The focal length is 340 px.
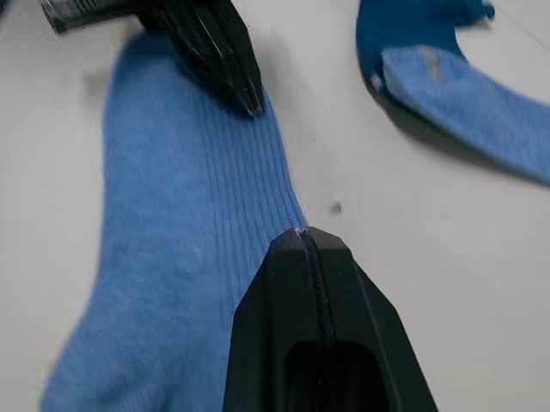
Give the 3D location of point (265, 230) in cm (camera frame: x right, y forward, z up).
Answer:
(-0.3, 13.4, -1.0)

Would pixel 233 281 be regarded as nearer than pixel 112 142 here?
Yes

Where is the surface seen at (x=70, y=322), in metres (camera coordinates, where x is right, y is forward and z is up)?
(-0.070, 0.115, -0.041)

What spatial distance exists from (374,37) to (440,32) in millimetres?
64

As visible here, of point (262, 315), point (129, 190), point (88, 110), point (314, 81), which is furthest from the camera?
point (314, 81)

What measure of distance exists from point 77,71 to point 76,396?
17.6cm

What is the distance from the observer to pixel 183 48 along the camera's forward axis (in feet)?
0.548

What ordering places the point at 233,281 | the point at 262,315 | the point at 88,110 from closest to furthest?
the point at 262,315 → the point at 233,281 → the point at 88,110

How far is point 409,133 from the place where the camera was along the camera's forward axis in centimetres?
19.3

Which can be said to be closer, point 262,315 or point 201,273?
point 262,315

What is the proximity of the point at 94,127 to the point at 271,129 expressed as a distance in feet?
0.297

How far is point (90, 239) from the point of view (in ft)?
0.440

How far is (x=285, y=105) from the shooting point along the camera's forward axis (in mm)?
195

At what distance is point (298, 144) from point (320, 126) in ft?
0.068

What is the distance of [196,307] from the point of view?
114 millimetres

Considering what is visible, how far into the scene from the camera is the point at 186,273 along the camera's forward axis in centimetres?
12.1

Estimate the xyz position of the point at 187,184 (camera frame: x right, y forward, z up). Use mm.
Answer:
(-36, 144, 9)

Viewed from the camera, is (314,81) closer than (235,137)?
No

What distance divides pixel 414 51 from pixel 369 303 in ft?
0.708

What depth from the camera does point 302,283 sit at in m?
0.066

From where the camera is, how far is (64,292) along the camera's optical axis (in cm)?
12.1

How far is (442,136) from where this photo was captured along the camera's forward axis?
19.5cm

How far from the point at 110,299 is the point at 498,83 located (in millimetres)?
253
